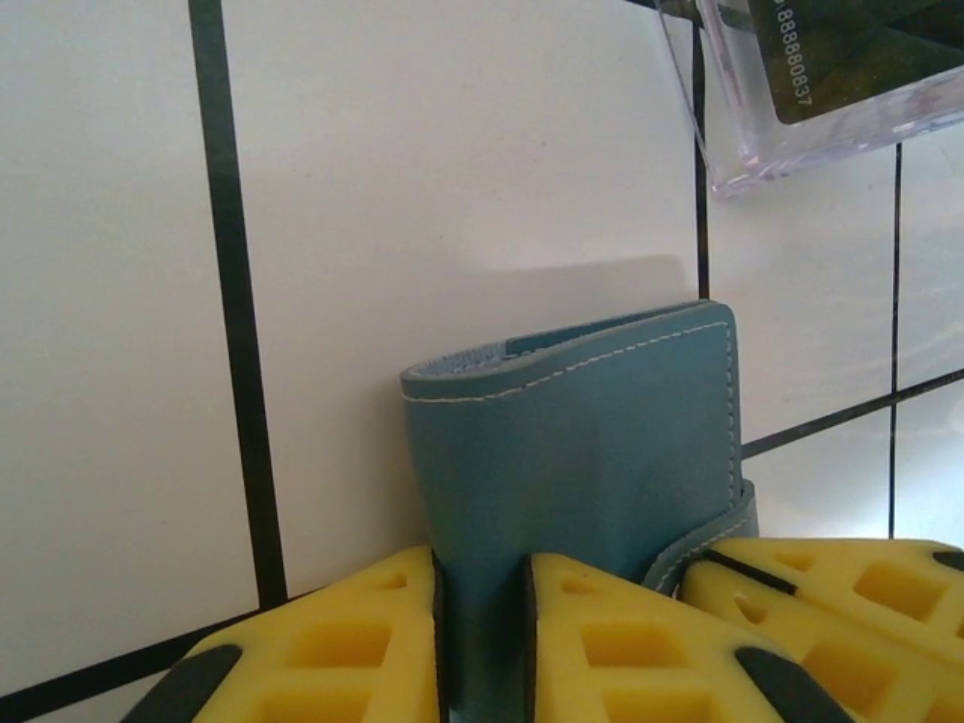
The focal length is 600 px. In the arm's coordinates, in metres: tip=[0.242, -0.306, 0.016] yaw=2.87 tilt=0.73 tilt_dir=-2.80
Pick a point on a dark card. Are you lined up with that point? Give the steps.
Dark card: at (844, 61)
Going straight down, the gripper lands at: (488, 581)
Offset right in the picture ≈ 0.079 m
Offset up in the picture ≈ 0.094 m
Picture right, in the arm's axes = (cos(yaw), sin(yaw)) = (cos(2.87), sin(2.87)) = (-0.963, 0.268)
Picture up, in the arm's axes = (-sin(yaw), cos(yaw)) = (-0.268, -0.963)
Move = offset right × picture right + offset up × picture up = 0.079 × (-0.963, 0.268) + 0.094 × (-0.268, -0.963) = (-0.101, -0.069) m
Goal = tip + move = (0.242, -0.306) + (-0.101, -0.069) = (0.141, -0.375) m
Length of the move = √((-0.101)² + (-0.069)²) = 0.122 m
Lined up (within 0.02 m)? 0.122 ≥ 0.02, so no
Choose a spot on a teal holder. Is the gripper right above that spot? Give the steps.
Teal holder: at (588, 452)
Going straight down, the gripper lands at: (488, 581)
Offset right in the picture ≈ 0.011 m
Offset up in the picture ≈ 0.021 m
Picture right, in the arm's axes = (cos(yaw), sin(yaw)) = (cos(2.87), sin(2.87)) = (-0.963, 0.268)
Picture up, in the arm's axes = (-sin(yaw), cos(yaw)) = (-0.268, -0.963)
Move = offset right × picture right + offset up × picture up = 0.011 × (-0.963, 0.268) + 0.021 × (-0.268, -0.963) = (-0.016, -0.017) m
Goal = tip + move = (0.242, -0.306) + (-0.016, -0.017) = (0.226, -0.323) m
Length of the move = √((-0.016)² + (-0.017)²) = 0.023 m
Lined up (within 0.02 m)? 0.023 ≥ 0.02, so no
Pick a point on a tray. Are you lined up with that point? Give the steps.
Tray: at (784, 151)
Going straight down, the gripper lands at: (488, 581)
Offset right in the picture ≈ 0.078 m
Offset up in the picture ≈ 0.078 m
Picture right, in the arm's axes = (cos(yaw), sin(yaw)) = (cos(2.87), sin(2.87)) = (-0.963, 0.268)
Picture up, in the arm's axes = (-sin(yaw), cos(yaw)) = (-0.268, -0.963)
Move = offset right × picture right + offset up × picture up = 0.078 × (-0.963, 0.268) + 0.078 × (-0.268, -0.963) = (-0.096, -0.054) m
Goal = tip + move = (0.242, -0.306) + (-0.096, -0.054) = (0.146, -0.360) m
Length of the move = √((-0.096)² + (-0.054)²) = 0.110 m
Lined up (within 0.02 m)? 0.110 ≥ 0.02, so no
